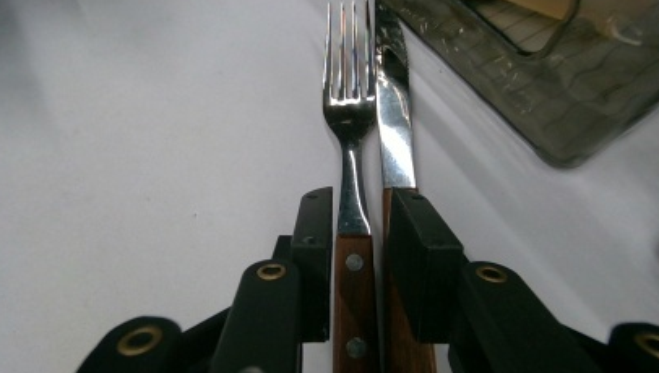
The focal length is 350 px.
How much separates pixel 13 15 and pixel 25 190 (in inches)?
4.58

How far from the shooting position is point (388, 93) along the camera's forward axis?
15.6cm

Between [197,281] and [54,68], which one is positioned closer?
[197,281]

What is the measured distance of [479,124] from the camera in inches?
5.92

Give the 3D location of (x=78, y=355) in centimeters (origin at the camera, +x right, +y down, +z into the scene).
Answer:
(-8.7, 5.9, 11.9)

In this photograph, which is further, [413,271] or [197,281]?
[197,281]

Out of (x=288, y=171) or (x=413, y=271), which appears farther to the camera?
(x=288, y=171)

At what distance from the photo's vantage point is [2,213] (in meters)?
0.143

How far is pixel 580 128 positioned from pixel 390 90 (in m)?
0.073

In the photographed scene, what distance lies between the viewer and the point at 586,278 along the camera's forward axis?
12.2 cm

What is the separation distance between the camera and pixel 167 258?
132 millimetres

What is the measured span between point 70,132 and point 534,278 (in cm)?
20.2

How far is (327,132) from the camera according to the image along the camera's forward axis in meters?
0.152

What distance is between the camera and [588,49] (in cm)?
10.5

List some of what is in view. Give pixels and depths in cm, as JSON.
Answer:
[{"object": "knife", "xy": [395, 117], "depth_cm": 15.1}, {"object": "fork", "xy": [351, 109], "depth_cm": 15.4}]

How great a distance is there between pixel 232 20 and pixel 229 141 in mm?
75

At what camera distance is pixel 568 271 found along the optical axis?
0.404ft

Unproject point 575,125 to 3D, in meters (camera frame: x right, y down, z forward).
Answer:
(0.085, -0.021, 0.122)
